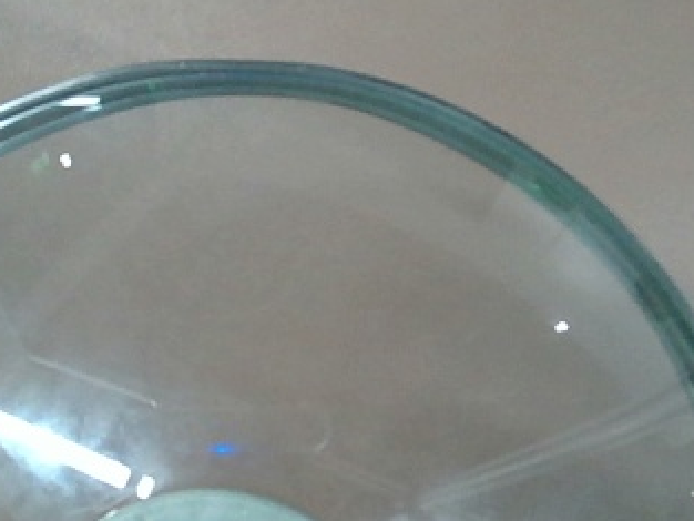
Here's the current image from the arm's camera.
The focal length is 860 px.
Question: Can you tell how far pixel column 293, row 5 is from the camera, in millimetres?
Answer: Approximately 395 millimetres.

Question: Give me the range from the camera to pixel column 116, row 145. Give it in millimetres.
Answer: Roughly 293 millimetres from the viewpoint.

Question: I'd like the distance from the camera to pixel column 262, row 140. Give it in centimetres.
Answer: Estimated at 31.9 centimetres.

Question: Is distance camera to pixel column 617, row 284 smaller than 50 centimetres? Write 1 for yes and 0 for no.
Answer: 1

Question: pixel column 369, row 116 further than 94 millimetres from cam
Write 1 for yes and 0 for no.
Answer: 1

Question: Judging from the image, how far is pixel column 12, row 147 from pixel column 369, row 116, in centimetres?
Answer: 8.5 centimetres

